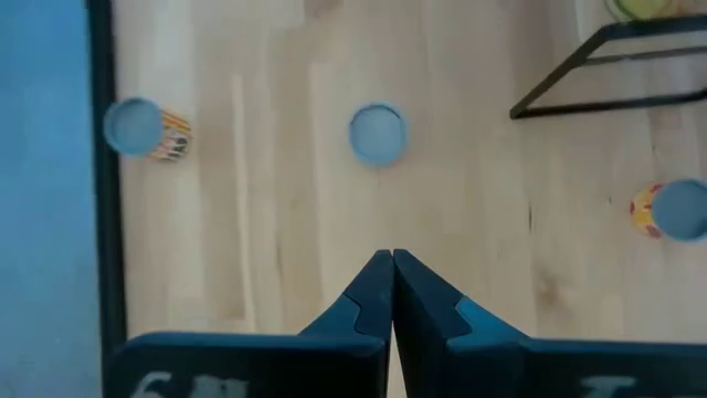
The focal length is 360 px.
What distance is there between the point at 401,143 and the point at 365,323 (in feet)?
1.110

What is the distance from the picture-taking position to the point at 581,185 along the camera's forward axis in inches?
15.59

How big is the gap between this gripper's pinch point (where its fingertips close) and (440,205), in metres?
0.310

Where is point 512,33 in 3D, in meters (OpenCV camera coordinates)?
(0.179, -0.195, 0.409)

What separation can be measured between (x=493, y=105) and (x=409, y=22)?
0.139 metres

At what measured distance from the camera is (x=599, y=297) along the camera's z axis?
0.390 metres

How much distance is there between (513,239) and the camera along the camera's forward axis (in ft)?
1.311

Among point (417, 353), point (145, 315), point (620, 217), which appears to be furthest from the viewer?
point (145, 315)

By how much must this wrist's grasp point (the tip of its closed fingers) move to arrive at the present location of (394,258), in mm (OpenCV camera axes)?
(0, -4, -12)

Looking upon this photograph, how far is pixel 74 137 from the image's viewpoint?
0.441 m

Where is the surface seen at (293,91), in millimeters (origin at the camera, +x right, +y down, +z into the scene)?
(-76, -133, 425)

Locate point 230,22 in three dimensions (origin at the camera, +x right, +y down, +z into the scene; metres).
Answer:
(-0.155, -0.221, 0.435)

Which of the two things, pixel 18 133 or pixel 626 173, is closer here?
pixel 626 173

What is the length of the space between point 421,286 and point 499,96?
387mm

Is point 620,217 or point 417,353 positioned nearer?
point 417,353

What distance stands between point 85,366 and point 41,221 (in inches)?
7.36

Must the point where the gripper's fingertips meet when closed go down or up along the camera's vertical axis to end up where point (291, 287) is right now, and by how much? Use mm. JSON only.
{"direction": "down", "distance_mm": 80}

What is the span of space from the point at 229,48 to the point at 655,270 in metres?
0.552

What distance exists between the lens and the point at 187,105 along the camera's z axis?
0.435 m

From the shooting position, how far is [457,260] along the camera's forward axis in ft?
1.324

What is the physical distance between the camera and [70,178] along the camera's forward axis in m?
0.439

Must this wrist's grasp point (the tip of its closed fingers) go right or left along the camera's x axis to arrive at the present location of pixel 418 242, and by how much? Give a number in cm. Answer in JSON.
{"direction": "right", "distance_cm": 5.9}

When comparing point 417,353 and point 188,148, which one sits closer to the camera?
point 417,353

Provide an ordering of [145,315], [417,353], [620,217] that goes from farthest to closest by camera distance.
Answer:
[145,315] → [620,217] → [417,353]

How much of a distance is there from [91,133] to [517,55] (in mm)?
514

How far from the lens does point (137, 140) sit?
38.0 cm

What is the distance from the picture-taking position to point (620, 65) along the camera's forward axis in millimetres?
398
